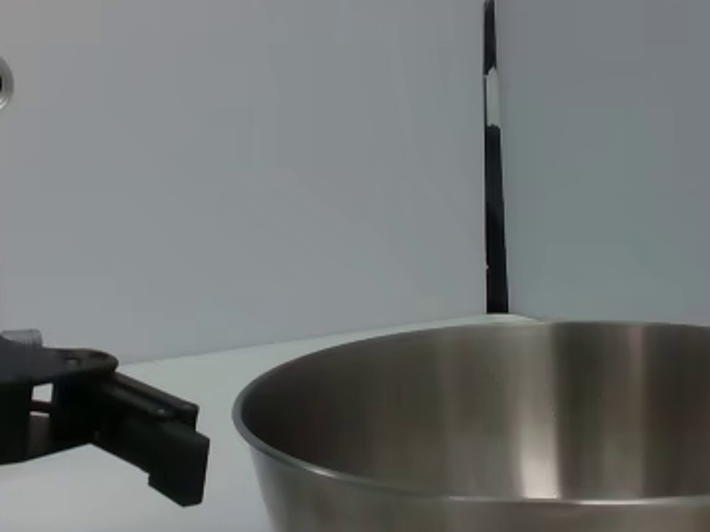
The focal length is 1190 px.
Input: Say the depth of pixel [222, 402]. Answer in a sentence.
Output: It's about 76.4 centimeters away.
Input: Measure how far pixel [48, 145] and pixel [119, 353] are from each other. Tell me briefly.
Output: 16.1 centimeters
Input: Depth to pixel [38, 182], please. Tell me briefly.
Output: Roughly 84.8 centimeters.
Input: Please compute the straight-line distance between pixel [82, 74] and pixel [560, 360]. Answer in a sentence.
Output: It comes to 48.7 centimeters.
